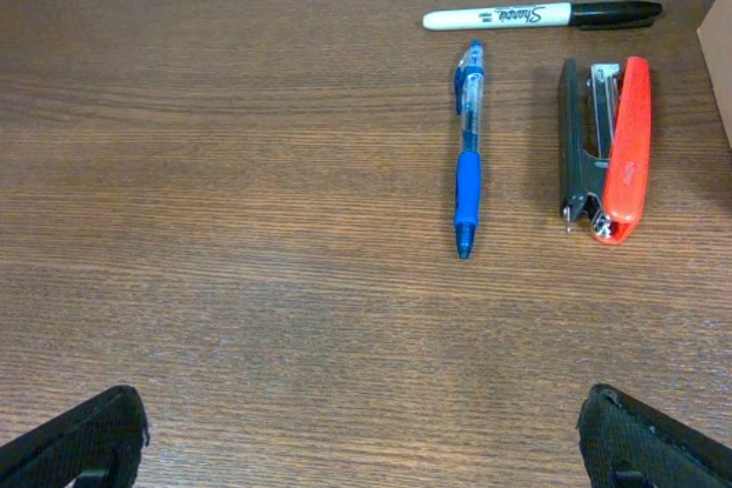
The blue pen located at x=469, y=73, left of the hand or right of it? right
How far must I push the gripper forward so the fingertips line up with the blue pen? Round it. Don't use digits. twenty centimetres
